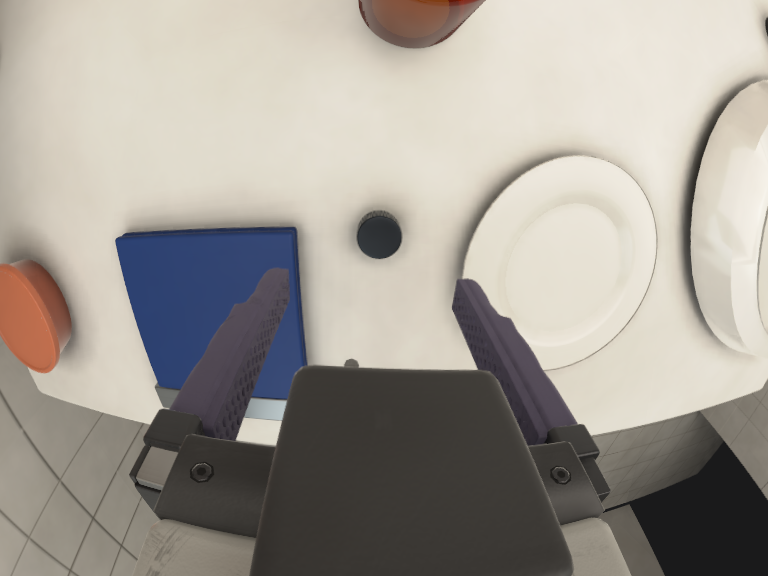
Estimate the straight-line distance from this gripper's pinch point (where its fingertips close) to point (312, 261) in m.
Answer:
0.11

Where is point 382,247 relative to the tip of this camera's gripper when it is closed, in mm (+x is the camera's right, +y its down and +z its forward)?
(5, -29, 73)

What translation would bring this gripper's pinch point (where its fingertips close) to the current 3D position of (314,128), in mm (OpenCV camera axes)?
(-42, -111, 51)

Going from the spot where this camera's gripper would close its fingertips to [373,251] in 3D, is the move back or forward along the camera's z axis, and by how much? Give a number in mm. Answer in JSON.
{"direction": "forward", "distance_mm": 74}

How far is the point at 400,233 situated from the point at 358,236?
29 mm

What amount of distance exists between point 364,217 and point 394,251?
0.03 m

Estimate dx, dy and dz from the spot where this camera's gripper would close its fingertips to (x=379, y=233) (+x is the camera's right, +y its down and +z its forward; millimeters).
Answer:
(2, -38, 69)

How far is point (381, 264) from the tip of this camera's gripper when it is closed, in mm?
100

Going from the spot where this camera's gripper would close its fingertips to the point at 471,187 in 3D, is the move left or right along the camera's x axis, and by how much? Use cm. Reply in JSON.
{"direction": "right", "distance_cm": 7.0}

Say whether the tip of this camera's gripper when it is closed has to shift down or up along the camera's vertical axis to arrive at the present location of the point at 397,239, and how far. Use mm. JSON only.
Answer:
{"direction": "up", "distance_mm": 34}

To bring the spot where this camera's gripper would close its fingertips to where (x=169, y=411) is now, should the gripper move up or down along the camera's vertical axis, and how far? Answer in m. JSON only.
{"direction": "down", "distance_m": 0.030}

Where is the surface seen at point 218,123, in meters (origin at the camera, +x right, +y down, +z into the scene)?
(-0.119, -0.119, 0.212)

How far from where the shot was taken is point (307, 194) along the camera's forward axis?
240 mm

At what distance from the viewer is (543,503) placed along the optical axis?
30 mm

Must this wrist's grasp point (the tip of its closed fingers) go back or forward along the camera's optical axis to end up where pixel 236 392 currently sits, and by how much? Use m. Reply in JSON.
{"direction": "back", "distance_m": 0.078}

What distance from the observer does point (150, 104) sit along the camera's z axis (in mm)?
199

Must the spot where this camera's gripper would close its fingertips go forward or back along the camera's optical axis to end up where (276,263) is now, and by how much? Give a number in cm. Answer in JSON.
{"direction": "forward", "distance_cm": 7.3}

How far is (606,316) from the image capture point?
0.29 m

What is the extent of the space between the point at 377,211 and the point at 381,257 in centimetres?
3.3

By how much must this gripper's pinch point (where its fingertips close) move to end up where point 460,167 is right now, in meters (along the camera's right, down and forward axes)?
(0.061, -0.087, 0.068)
